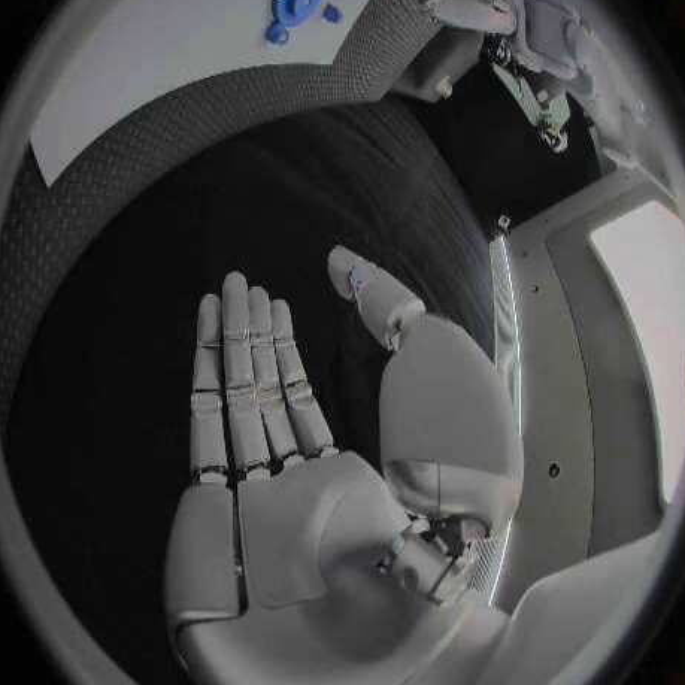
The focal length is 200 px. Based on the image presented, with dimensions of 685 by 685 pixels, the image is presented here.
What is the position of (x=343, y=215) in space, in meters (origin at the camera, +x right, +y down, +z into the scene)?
(0.008, -0.458, 0.840)

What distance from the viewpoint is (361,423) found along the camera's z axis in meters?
0.658

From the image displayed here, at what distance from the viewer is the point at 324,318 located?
0.665 meters

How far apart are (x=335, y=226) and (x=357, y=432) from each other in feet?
2.140

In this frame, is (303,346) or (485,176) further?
(485,176)

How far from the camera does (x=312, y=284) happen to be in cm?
66.9

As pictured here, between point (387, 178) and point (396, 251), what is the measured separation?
0.507 metres

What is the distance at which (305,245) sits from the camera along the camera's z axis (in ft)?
2.249

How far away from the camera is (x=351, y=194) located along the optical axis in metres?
0.907

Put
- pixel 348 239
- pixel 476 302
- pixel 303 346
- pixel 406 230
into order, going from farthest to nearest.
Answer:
pixel 476 302 → pixel 406 230 → pixel 348 239 → pixel 303 346

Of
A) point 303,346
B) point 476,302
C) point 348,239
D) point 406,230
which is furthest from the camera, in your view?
point 476,302

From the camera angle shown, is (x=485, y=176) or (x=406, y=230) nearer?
(x=406, y=230)

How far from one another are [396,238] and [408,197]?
0.450m

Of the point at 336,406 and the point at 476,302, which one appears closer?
the point at 336,406

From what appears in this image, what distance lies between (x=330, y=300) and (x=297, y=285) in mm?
124

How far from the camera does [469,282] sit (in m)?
1.601

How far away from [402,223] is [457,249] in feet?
2.755

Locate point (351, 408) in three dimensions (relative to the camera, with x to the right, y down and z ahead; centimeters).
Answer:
(3.0, 17.2, 64.8)

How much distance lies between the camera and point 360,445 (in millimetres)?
631

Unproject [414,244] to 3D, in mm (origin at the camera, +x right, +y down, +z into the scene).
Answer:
(443, -486, 1143)

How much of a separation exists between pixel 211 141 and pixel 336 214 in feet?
2.290

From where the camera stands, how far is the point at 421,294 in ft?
3.500

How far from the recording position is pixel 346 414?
0.634 meters
